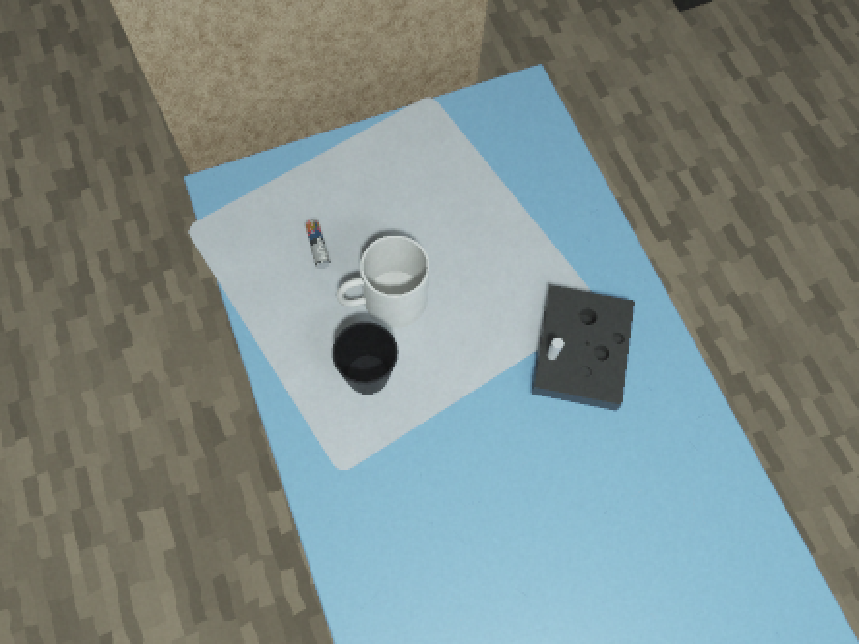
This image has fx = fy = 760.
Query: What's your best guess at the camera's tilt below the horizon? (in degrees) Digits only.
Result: 67
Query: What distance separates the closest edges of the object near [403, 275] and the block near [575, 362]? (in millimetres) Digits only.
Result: 159
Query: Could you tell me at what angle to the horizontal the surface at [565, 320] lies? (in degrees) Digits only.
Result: 0
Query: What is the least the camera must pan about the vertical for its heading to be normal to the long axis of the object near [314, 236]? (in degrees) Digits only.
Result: 73
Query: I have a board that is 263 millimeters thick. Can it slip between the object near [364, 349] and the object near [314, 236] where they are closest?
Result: no
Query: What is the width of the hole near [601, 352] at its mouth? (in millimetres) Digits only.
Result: 21
